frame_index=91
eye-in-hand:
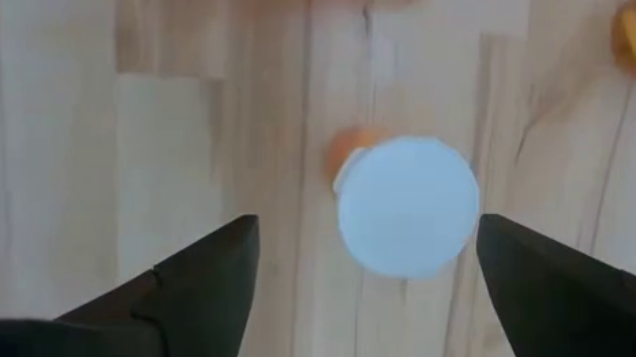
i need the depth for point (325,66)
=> around 0.187 metres
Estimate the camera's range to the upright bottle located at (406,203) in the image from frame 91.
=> around 0.133 metres
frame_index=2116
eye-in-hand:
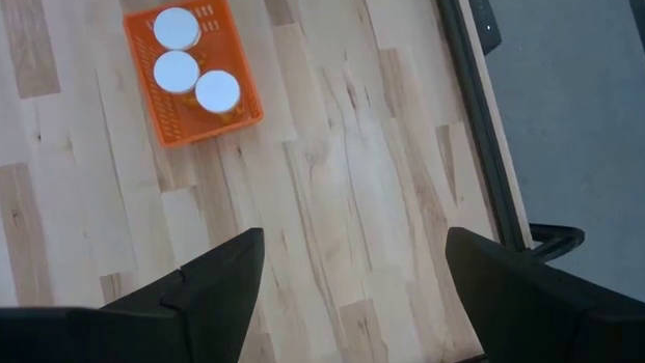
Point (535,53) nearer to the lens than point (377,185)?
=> no
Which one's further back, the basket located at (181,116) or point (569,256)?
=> point (569,256)
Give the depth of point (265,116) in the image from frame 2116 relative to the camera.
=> around 0.422 metres
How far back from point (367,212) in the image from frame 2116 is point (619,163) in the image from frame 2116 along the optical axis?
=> around 0.941 metres
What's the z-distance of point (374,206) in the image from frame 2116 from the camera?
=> around 0.426 metres
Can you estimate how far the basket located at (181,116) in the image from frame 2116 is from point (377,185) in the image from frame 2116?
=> around 0.254 metres
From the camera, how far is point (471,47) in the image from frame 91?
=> around 0.192 metres
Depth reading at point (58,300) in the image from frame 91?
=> around 0.197 metres
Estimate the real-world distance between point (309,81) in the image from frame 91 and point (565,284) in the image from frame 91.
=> around 0.137 metres
